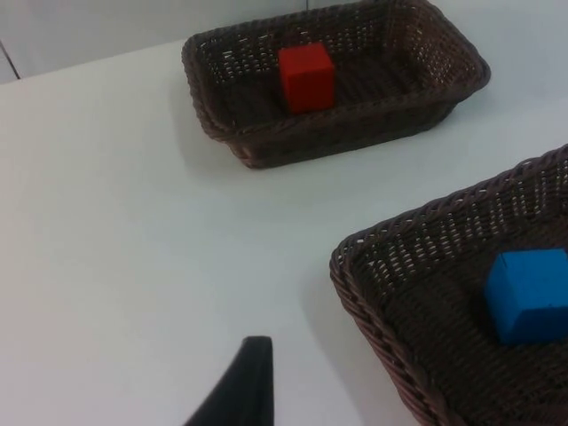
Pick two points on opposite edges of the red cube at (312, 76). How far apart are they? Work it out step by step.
Actual span: about 5.5 cm
Edges: (281, 82), (334, 73)
Span in pixels = sqrt((334 - 281)^2 + (82 - 73)^2) = 54 px
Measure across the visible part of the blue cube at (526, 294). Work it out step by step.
Actual span: about 6.9 cm
Edges: (526, 251), (526, 343)
Span in pixels = 343 - 251 = 92 px
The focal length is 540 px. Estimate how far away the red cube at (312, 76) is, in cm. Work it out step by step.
Distance from the camera = focal length * actual span / span in pixels = 540 * 5.5 / 54 = 55.0 cm
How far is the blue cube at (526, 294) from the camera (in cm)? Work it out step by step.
Distance from the camera = focal length * actual span / span in pixels = 540 * 6.9 / 92 = 40.5 cm
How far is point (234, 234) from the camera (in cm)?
51.2
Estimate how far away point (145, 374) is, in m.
0.426
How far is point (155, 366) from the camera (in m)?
0.429
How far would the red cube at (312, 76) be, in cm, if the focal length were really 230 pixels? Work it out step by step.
Distance from the camera = focal length * actual span / span in pixels = 230 * 5.5 / 54 = 23.4 cm
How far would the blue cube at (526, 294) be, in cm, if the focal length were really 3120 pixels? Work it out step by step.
Distance from the camera = focal length * actual span / span in pixels = 3120 * 6.9 / 92 = 234.0 cm
